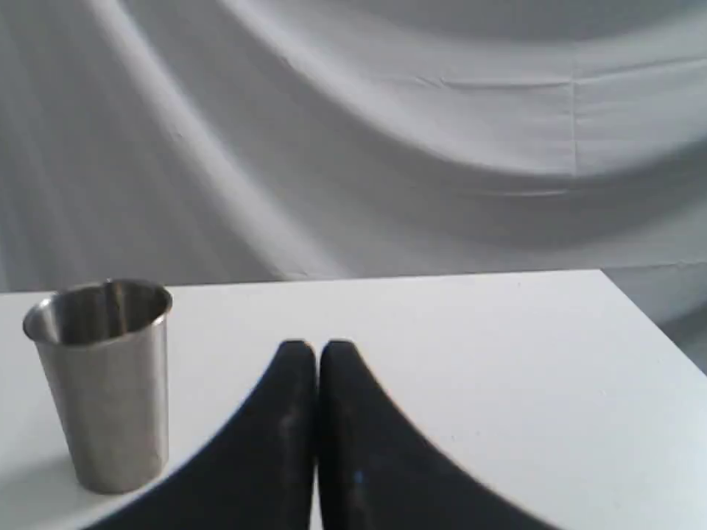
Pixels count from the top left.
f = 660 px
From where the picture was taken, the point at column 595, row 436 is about 50.1 cm away.
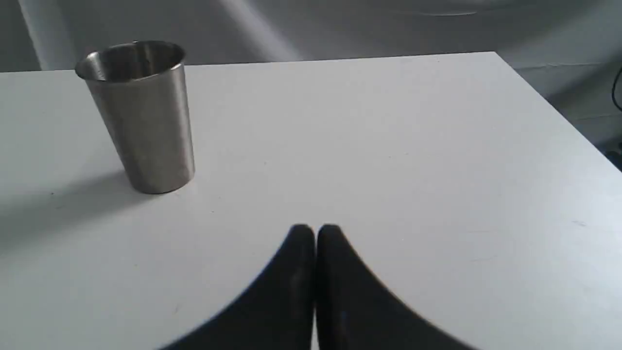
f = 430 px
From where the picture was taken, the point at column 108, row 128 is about 37.6 cm away.
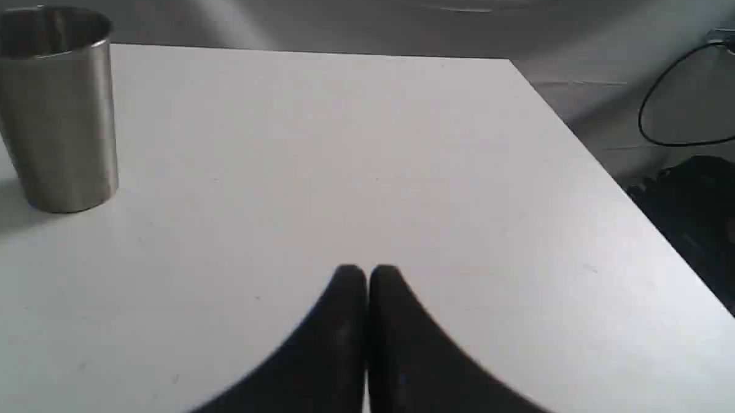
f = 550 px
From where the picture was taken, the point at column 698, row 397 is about 33.4 cm away.
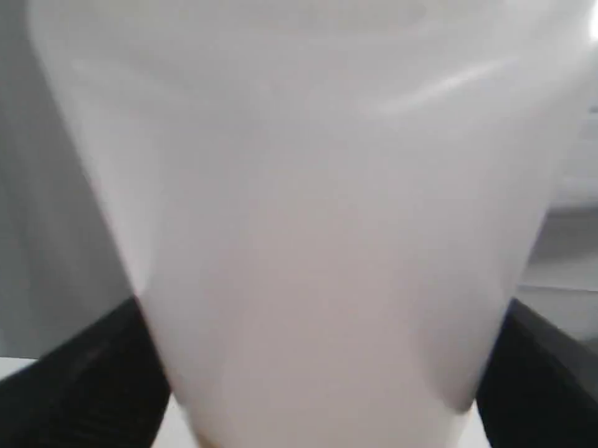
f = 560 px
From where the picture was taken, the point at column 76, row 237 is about 118.9 cm away.
